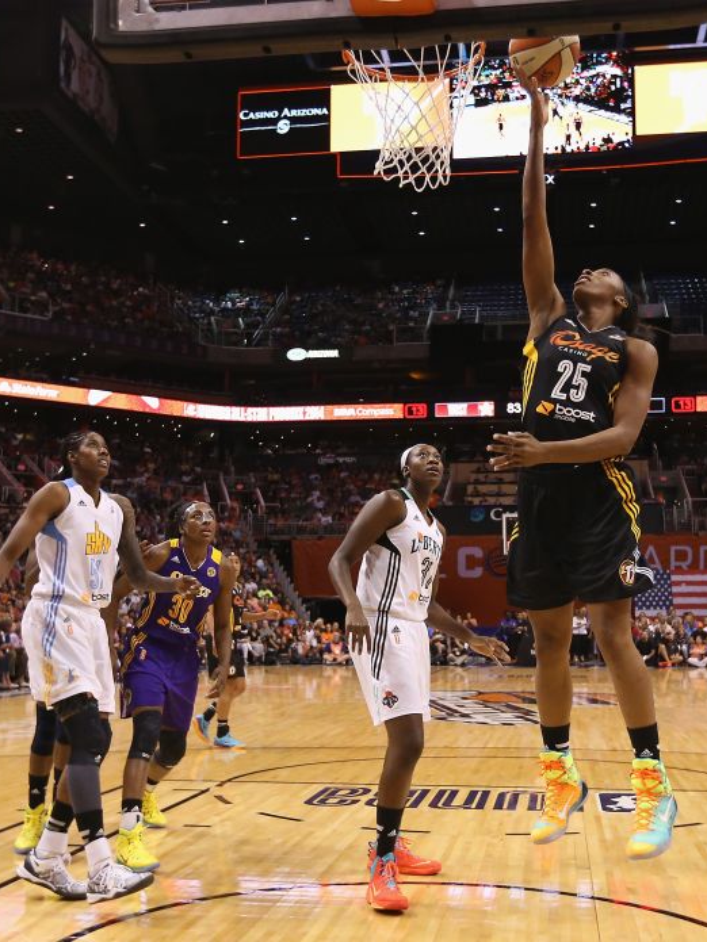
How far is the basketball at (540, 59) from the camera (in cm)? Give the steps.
Edge pixels: (509, 58), (579, 58)
True size: about 33.2 cm
Apparent size = 579 - 509 = 70 px
Focal length: about 1010 px
Distance from the camera = focal length * true size / apparent size = 1010 * 33.2 / 70 = 479.0 cm
